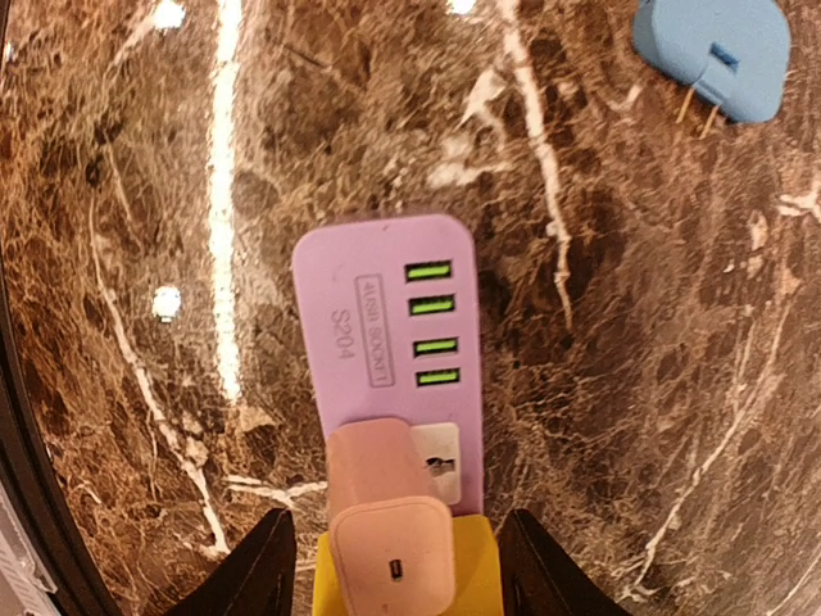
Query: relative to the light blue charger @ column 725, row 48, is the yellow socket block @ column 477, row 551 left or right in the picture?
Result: left
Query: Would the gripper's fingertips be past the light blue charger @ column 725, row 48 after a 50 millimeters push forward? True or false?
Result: False
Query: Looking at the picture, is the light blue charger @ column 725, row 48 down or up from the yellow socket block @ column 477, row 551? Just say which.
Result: up
